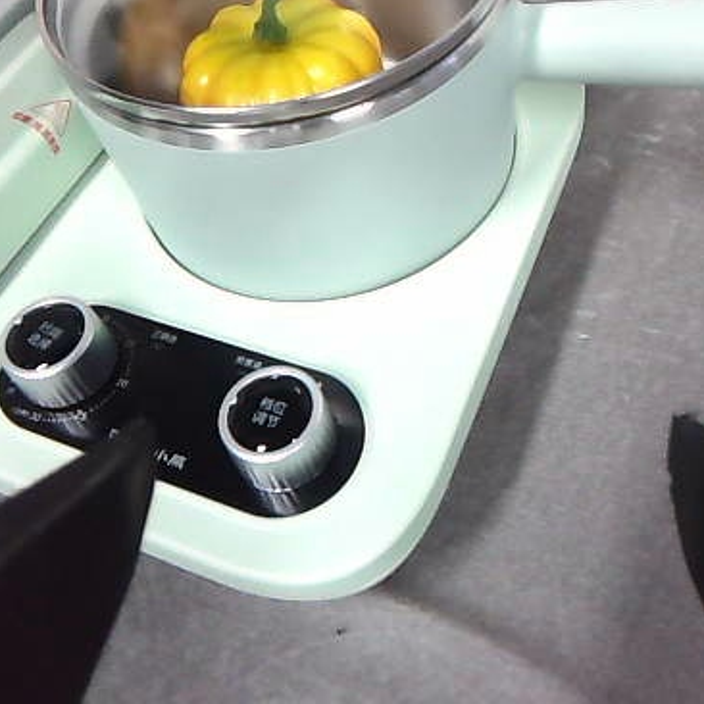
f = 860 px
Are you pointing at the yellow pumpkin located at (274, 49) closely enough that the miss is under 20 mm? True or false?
false
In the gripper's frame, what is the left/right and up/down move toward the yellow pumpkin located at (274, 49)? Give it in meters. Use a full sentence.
Aligning the claw with the yellow pumpkin located at (274, 49) in gripper coordinates takes 0.049 m left and 0.023 m up.
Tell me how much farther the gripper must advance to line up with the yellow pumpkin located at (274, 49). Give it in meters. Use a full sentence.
Along where the gripper points, the separation between its tips and the yellow pumpkin located at (274, 49) is 0.214 m.
